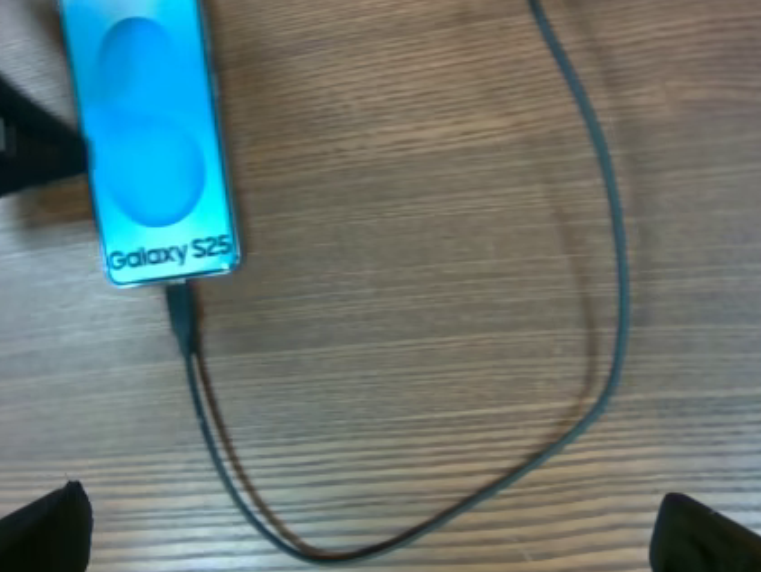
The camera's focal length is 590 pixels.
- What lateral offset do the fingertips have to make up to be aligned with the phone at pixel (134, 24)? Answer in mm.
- Left 109 millimeters.
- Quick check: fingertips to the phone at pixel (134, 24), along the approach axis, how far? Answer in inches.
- 8.7 inches.
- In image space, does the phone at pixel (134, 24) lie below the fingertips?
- No.
